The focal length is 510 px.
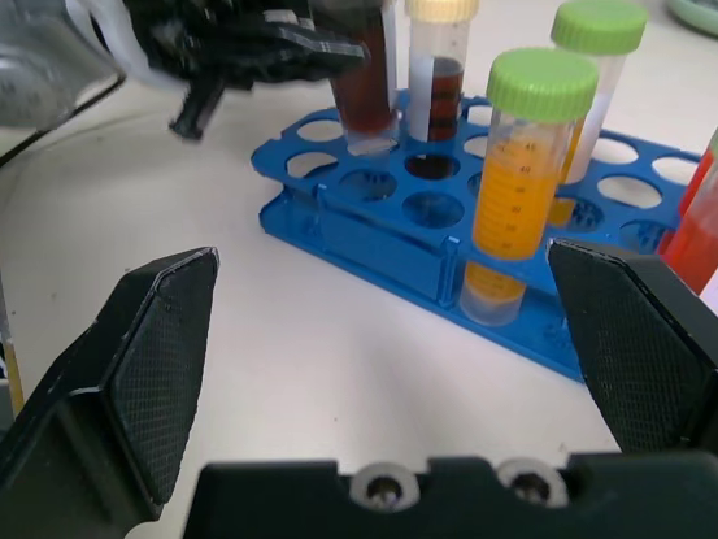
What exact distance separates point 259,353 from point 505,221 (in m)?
0.119

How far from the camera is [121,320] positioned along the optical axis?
6.8cm

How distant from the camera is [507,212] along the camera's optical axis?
190mm

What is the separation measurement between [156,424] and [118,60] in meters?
0.200

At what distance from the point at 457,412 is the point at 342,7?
0.156m

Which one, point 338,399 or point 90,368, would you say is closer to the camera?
point 90,368

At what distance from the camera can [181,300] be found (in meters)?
0.081

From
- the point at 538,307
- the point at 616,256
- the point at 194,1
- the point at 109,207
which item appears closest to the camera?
the point at 616,256

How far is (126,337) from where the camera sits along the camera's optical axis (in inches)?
2.57

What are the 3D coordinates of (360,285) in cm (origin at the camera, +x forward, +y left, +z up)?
(25.6, -0.1, -0.8)

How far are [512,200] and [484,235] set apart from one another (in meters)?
0.021

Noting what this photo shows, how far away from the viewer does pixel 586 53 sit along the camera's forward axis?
0.653 feet

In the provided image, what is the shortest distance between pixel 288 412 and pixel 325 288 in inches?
2.71

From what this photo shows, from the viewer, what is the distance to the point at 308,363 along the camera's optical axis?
0.224 m

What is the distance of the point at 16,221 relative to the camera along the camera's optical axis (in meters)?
0.297

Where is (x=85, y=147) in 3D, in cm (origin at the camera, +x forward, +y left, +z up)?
(35.3, 19.4, 8.7)

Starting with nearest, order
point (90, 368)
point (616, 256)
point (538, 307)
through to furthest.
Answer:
point (90, 368) → point (616, 256) → point (538, 307)

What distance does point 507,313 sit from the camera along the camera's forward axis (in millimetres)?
225

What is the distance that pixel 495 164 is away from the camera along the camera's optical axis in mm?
183

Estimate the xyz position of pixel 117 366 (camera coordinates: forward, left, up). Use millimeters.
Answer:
(62, 29, -12)

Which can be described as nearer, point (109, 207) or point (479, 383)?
point (479, 383)

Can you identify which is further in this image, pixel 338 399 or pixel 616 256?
pixel 338 399

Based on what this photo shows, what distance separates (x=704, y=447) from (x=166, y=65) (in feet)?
0.740
